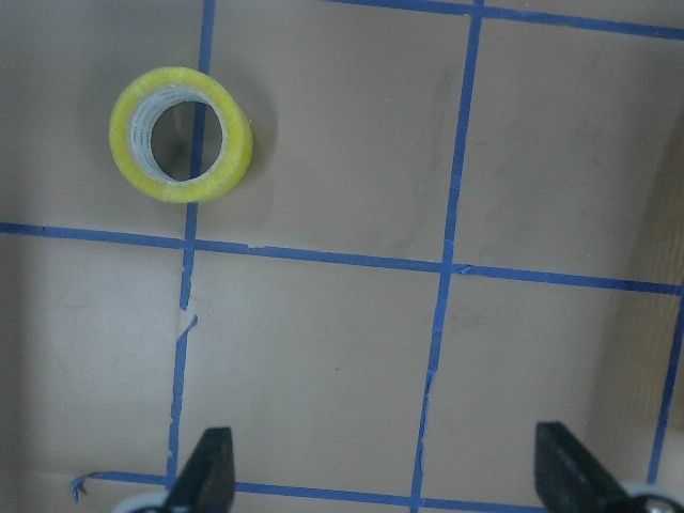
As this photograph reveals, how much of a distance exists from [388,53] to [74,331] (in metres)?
0.397

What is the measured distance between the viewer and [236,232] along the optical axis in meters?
0.471

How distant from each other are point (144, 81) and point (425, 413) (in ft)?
1.300

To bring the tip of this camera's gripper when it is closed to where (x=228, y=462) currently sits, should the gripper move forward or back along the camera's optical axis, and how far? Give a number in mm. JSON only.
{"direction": "back", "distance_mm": 20}

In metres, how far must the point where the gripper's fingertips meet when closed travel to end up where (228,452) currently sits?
0.049

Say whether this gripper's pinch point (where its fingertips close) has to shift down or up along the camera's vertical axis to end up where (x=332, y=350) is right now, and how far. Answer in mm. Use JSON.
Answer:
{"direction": "down", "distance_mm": 31}

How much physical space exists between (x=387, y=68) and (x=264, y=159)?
141mm

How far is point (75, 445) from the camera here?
487 millimetres

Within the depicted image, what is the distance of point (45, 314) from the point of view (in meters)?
0.474

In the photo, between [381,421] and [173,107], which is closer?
[173,107]

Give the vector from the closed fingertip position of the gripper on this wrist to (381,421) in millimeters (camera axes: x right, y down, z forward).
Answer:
(25, 104, 330)

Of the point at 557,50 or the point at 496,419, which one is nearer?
the point at 557,50

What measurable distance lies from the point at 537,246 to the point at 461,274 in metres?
0.077

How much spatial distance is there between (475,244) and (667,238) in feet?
0.616

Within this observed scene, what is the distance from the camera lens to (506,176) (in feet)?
1.541

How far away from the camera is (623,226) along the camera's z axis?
476 millimetres

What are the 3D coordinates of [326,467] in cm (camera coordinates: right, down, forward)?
(-1.7, 20.9, 49.4)

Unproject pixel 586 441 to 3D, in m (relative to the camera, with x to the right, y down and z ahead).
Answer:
(0.244, 0.185, 0.497)

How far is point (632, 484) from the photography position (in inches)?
19.77

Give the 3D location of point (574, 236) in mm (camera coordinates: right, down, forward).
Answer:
(222, -21, 477)

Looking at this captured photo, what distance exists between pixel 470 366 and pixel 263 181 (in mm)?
269

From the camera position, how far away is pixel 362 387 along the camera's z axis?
0.487 metres

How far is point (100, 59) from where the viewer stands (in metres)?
0.454

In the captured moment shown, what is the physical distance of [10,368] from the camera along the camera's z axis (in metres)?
0.478
